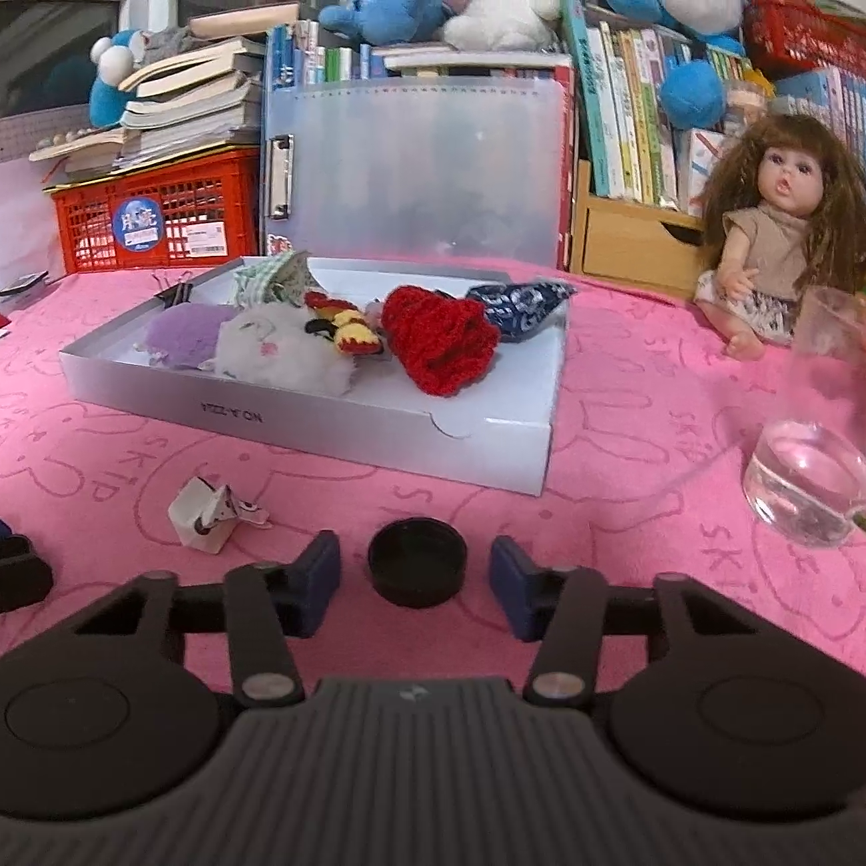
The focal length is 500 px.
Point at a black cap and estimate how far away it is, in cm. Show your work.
Location: (418, 567)
Edge pixels: (367, 563), (466, 563)
Size in pixels = 466 - 367 = 99 px
True size ≈ 3.2 cm
Depth = focal length * true size / size in pixels = 500 * 3.2 / 99 = 16.2 cm
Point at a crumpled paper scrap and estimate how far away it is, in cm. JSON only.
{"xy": [208, 517], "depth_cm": 16.4}
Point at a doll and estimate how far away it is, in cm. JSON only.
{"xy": [781, 247], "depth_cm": 33.1}
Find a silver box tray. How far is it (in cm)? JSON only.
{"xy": [302, 427], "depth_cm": 21.7}
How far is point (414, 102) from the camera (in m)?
0.43
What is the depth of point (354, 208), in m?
0.49
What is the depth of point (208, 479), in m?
0.21
